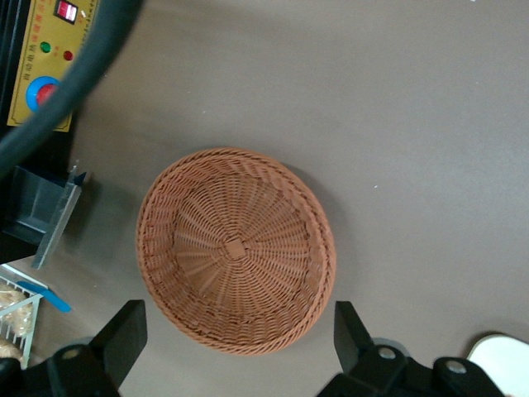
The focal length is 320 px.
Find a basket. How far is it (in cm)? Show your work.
Pixel: (235, 244)
Endpoints: (160, 175), (311, 326)
Size in pixels = sqrt((311 - 160)^2 + (326 - 175)^2) = 214 px
Real size: about 28.8 cm
Depth = focal length * real size / size in pixels = 320 * 28.8 / 214 = 43.1 cm
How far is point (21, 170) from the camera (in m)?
0.480
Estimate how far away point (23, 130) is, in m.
0.125
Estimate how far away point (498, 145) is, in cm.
37.6
